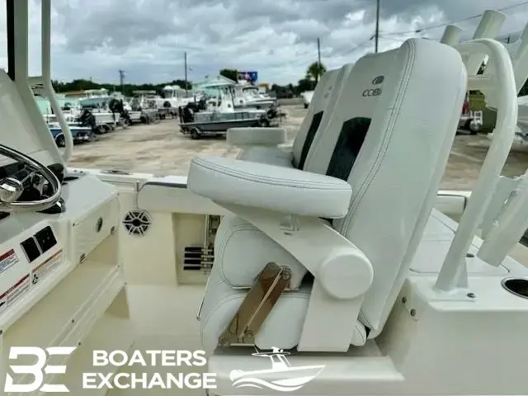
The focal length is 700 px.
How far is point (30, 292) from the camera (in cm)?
175.3
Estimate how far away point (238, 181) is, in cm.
159.7
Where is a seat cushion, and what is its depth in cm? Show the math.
Location: (271, 327)
Edges: (201, 308), (365, 331)
Size in the image = √((365 − 201)² + (331 − 308)²) = 166 px
Real size ≈ 42.1 cm
Distance from the camera = focal length × real size / size in the image = 700 × 42.1 / 166 = 177.5 cm
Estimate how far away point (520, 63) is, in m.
2.155
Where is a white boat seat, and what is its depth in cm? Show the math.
Location: (359, 234)
Edges: (213, 348), (455, 51)
Size in the image = √((455 − 213)² + (348 − 51)²) = 383 px
Real size ≈ 93.4 cm
Distance from the camera = focal length × real size / size in the image = 700 × 93.4 / 383 = 170.7 cm
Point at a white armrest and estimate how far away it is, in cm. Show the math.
Location: (268, 187)
Edges: (189, 174), (349, 200)
Size in the image = √((349 − 189)² + (200 − 174)²) = 162 px
Real size ≈ 37.0 cm
Distance from the camera = focal length × real size / size in the image = 700 × 37.0 / 162 = 159.9 cm
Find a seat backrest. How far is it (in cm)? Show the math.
Location: (393, 157)
Edges: (373, 336), (412, 39)
Size in the image = √((412 − 373)² + (336 − 39)²) = 300 px
Real size ≈ 72.7 cm
Distance from the camera = focal length × real size / size in the image = 700 × 72.7 / 300 = 169.6 cm
